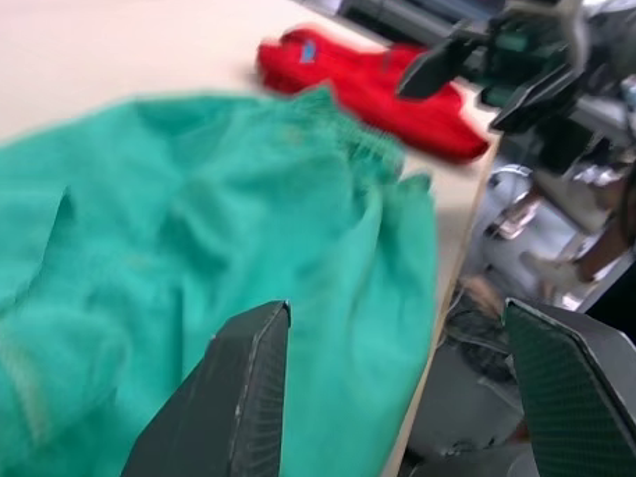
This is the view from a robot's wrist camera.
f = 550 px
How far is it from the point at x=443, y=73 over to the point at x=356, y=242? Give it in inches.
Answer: Around 7.5 in, point to point.
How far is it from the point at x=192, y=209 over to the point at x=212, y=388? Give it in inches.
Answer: Around 7.7 in, point to point.
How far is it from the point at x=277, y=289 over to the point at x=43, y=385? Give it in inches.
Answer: Around 3.9 in, point to point.
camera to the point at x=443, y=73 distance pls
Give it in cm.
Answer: The point at x=443, y=73 sits about 39.5 cm away.
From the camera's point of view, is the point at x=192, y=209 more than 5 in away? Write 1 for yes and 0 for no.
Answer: 1
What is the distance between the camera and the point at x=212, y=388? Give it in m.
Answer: About 0.069 m.
